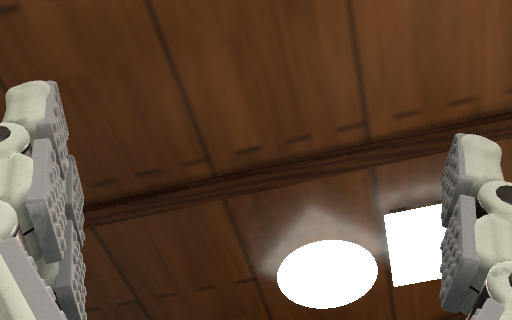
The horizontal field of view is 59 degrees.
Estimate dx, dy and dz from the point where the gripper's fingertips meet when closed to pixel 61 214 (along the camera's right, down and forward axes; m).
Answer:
(-0.047, 0.016, -0.039)

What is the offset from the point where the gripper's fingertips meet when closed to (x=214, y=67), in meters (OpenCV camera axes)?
(-0.171, -0.374, 1.719)

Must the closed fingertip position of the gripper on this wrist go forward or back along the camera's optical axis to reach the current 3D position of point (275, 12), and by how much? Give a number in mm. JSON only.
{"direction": "forward", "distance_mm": 1596}

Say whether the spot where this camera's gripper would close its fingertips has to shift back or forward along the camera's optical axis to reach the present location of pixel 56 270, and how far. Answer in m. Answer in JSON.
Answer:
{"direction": "back", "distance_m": 0.038}

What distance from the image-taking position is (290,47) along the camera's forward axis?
1821mm

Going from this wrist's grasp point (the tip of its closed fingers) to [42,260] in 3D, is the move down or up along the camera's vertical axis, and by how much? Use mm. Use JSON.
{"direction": "down", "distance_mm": 27}

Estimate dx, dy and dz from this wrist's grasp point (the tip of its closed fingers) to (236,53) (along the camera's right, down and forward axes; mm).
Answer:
(-80, -424, 1686)

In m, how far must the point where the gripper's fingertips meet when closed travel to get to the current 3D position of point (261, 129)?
1.89

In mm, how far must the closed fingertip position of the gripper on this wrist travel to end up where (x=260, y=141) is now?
1925

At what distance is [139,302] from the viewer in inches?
105.90

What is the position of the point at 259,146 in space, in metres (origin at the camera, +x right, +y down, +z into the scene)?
(0.016, -0.062, 2.084)

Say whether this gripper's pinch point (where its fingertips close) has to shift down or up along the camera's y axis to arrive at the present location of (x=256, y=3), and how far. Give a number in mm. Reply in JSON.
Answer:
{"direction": "up", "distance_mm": 587}

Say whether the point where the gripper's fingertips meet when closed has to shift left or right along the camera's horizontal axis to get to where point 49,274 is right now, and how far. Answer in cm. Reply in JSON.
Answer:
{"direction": "left", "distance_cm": 5.0}

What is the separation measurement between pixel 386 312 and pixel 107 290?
1.66 metres

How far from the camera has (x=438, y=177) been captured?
2200 millimetres

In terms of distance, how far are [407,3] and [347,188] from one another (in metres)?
0.90

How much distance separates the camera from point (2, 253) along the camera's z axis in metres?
0.08

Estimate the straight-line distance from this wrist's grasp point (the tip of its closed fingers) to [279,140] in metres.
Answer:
1.93

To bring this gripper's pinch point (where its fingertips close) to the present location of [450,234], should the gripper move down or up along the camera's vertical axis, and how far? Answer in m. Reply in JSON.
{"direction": "down", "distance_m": 0.022}

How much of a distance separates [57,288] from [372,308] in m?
2.88
